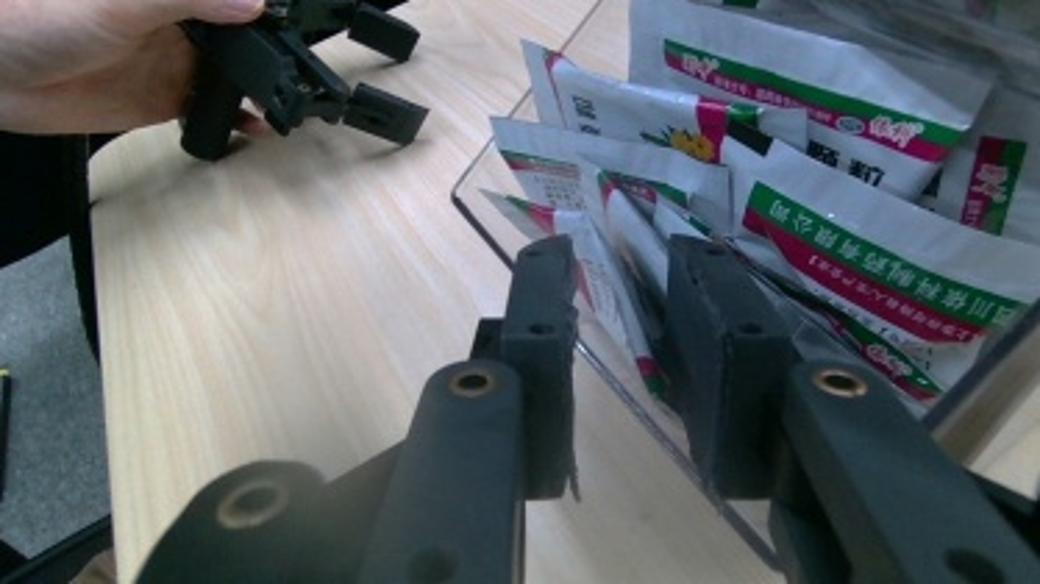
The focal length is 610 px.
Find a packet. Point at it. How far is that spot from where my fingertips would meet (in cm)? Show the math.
Where the fingertips would meet: at (613, 296), depth ≈ 11.2 cm
Packet: at (894, 104), depth ≈ 10.5 cm
Ahead = object depth - fingertip depth = 10.5 - 11.2 = -0.7 cm
Right of the fingertips ≈ 4.8 cm
Down from the fingertips ≈ -3.4 cm
Distance = √(ahead² + right² + down²) = √((-0.7)² + 4.8² + (-3.4)²) = 5.9 cm
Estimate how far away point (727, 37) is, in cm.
11.9
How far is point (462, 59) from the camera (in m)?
0.386
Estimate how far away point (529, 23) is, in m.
0.399
